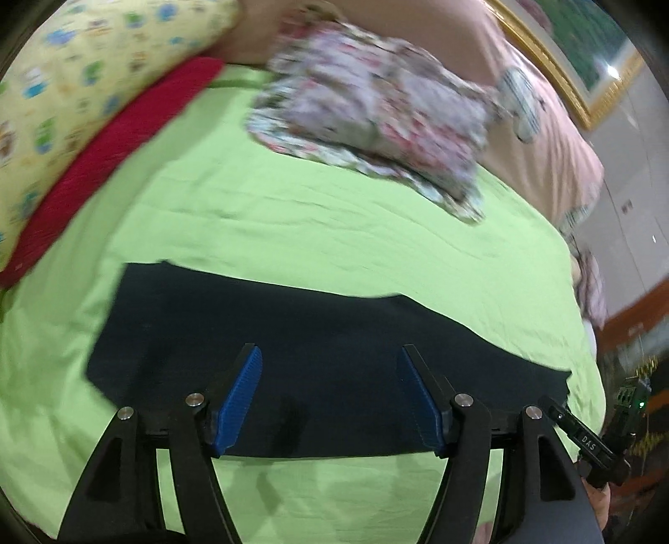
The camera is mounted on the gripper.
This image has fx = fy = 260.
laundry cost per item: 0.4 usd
The spot at pixel <336, 76> and the green bedsheet located at <318, 234>: distance? Answer in cm. Leave out the unit. 25
Check if the spot at pixel <321, 435> is closer to camera than the spot at pixel <301, 93>. Return a boolean. true
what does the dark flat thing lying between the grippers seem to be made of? it seems to be made of fabric.
What distance is the green bedsheet located at <318, 234> from the camera at? Answer in cm. Leave out the unit. 28
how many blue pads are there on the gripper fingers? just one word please two
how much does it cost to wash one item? it costs 0.4 usd per item.
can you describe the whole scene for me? a piece of black cloth is spread out on a bed with a light green sheet. there are pillows around the far side, including a floral one with ruffled edges, and a gold-framed picture at the top right. two black grippers with blue pads reach in from the bottom.
